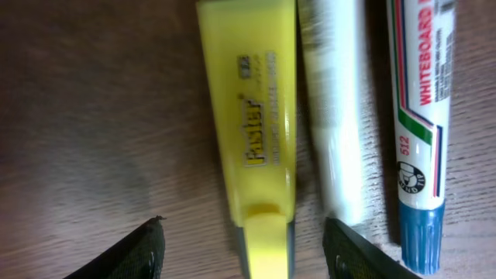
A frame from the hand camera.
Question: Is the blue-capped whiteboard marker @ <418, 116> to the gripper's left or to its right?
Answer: Right

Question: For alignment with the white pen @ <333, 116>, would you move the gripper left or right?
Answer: Right

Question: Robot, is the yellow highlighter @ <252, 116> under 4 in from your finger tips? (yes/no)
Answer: Yes

